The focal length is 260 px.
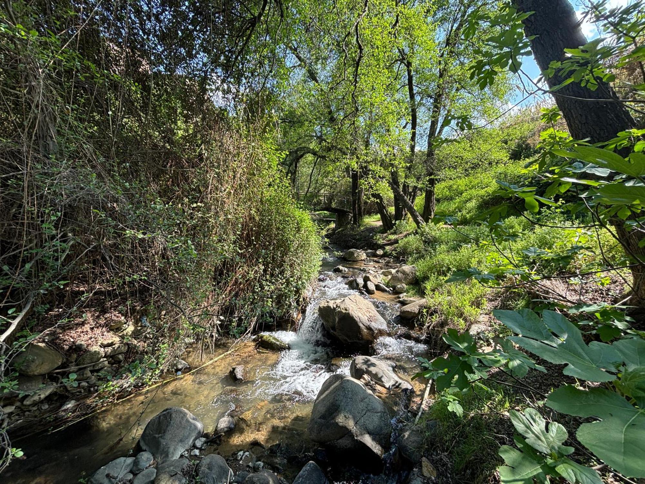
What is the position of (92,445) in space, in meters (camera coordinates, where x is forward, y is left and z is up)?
(2.68, 2.40, -2.12)

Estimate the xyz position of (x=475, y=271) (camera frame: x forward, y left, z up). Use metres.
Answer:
(1.40, -0.83, -0.16)

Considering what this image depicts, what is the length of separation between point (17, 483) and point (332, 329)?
12.5 ft

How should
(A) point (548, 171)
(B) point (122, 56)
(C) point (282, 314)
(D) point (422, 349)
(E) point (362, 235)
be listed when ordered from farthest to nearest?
(E) point (362, 235)
(C) point (282, 314)
(D) point (422, 349)
(B) point (122, 56)
(A) point (548, 171)

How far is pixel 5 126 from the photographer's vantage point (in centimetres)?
209

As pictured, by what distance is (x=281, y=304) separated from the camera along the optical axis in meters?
4.89

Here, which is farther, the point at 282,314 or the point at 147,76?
the point at 282,314

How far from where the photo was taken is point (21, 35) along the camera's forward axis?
1.81 meters

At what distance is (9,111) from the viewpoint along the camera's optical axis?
203cm

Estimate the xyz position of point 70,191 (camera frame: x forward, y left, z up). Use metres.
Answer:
(2.10, 2.06, 0.41)

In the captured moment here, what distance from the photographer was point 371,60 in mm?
6758

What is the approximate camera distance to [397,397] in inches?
126

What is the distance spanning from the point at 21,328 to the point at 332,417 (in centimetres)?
317

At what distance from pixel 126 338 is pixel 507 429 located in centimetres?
383

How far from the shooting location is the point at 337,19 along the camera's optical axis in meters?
3.06

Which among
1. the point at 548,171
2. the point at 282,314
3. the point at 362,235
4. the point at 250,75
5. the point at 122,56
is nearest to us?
the point at 548,171

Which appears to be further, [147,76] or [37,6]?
[147,76]

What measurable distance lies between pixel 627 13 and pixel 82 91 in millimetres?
3907

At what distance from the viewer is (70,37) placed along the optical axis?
238 centimetres

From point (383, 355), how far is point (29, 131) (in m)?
4.87

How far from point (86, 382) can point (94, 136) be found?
2703 millimetres

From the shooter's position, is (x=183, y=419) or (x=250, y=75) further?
(x=250, y=75)

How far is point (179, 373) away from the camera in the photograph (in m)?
3.70
